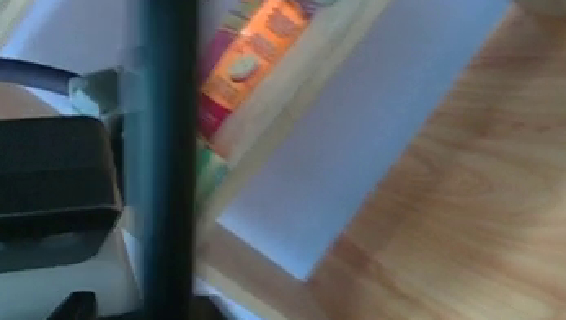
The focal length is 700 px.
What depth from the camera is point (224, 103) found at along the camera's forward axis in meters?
0.630

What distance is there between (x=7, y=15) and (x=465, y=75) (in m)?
0.512

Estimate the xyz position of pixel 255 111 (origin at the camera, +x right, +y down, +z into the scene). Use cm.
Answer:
(-2.6, -4.0, 60.0)

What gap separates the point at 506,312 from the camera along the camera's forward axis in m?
0.567

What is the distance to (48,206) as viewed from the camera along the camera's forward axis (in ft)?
0.460

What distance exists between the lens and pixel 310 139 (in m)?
0.826

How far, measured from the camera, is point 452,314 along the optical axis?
0.607 metres

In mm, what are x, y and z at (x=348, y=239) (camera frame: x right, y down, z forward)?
(68, 88, 798)

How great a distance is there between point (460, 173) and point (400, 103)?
152 millimetres

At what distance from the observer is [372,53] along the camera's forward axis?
0.829 m

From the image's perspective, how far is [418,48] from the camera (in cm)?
84.1

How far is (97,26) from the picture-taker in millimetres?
727

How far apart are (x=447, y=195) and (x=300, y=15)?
232mm

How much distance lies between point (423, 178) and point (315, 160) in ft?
0.420

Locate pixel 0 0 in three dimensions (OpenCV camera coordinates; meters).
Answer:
(-0.209, -0.120, 0.502)

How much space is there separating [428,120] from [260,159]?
0.319 metres

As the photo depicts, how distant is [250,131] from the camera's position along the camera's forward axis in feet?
1.909
